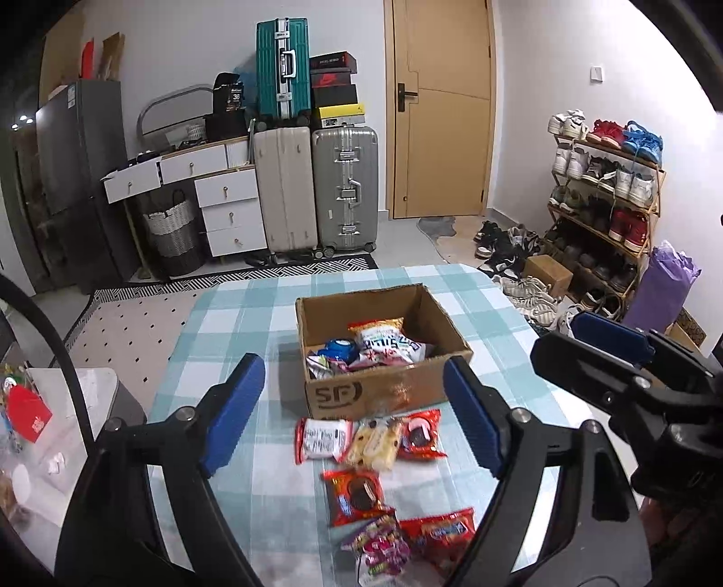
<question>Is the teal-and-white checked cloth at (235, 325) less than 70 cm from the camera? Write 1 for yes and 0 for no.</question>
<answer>1</answer>
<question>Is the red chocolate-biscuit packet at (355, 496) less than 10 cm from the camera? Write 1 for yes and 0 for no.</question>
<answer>0</answer>
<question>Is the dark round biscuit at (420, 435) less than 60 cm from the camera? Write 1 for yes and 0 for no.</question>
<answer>1</answer>
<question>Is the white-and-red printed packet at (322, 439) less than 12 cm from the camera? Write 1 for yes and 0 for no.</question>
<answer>0</answer>
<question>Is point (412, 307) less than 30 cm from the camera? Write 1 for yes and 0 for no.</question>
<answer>0</answer>
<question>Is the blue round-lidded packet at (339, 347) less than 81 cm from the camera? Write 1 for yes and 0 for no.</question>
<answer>1</answer>
